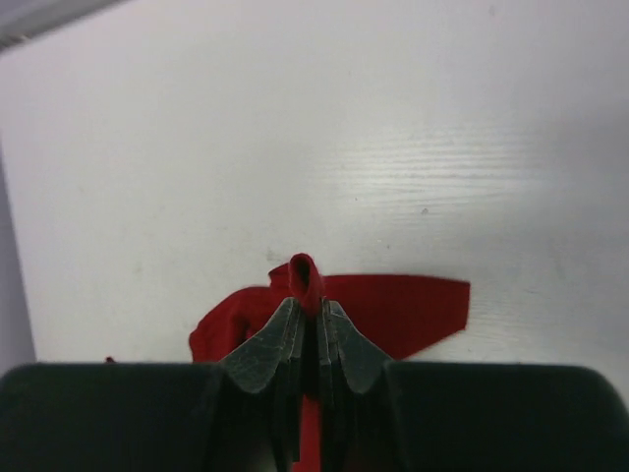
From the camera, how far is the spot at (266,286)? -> 36.8 cm
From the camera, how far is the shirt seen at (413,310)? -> 29.3 cm
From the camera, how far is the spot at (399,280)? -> 29.8 cm
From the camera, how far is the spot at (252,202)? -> 36.2 cm
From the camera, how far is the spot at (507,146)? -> 25.1 cm
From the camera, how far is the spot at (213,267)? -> 40.0 cm
